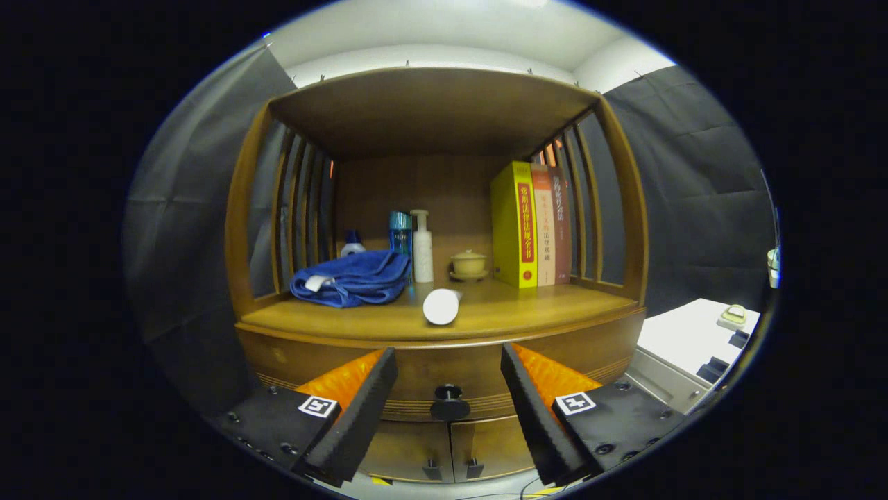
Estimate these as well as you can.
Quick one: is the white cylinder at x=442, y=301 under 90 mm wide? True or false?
true
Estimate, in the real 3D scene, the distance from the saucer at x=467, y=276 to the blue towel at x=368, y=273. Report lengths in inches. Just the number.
10.1
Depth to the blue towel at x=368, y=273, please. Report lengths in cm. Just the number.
36.0
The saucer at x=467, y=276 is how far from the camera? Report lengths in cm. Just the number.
54.6
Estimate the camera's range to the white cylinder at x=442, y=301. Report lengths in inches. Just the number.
9.9
